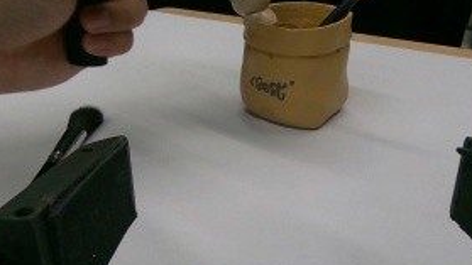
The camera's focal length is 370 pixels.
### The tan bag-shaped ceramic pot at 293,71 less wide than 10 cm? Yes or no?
Yes

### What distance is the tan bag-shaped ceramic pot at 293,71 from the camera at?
Roughly 10.0 in

